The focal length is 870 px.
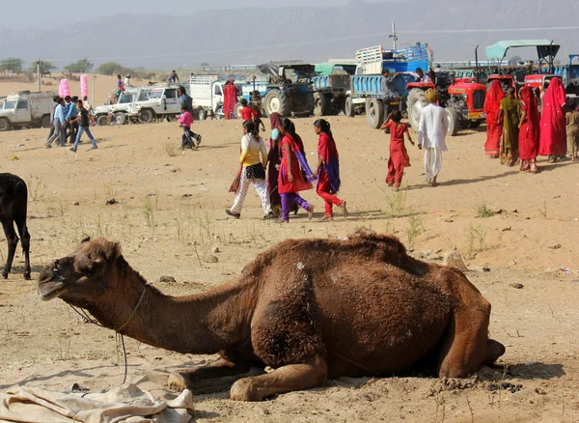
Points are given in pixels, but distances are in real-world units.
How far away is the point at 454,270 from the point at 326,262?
949 mm

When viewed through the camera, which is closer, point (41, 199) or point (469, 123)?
point (41, 199)

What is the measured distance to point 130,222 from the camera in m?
14.1

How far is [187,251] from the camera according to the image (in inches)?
448

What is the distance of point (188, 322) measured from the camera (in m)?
5.50

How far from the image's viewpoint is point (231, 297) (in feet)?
18.5

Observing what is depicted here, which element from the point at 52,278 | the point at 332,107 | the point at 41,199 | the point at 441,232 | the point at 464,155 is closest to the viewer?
the point at 52,278

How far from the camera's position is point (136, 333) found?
5.39m

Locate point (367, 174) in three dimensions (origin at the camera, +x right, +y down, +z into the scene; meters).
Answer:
(1.83, -0.87, 20.42)

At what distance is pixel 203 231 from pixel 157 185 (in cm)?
709

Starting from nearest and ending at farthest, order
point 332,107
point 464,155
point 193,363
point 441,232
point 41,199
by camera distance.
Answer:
point 193,363, point 441,232, point 41,199, point 464,155, point 332,107

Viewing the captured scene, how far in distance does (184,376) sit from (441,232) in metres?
6.98

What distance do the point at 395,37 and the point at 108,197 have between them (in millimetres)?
34593

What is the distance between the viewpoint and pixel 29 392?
4.93 meters

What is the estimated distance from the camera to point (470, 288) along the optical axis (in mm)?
6000

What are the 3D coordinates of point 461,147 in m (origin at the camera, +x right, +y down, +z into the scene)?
(4.58, -1.71, 23.09)

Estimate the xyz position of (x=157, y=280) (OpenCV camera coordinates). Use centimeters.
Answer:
(-144, 75, 947)

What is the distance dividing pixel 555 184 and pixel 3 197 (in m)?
11.2

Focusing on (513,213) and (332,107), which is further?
(332,107)

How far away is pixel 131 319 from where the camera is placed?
5352mm

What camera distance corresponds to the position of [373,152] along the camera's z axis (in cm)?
2356

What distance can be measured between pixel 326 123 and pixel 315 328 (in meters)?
8.57

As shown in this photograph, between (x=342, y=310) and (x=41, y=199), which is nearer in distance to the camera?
(x=342, y=310)
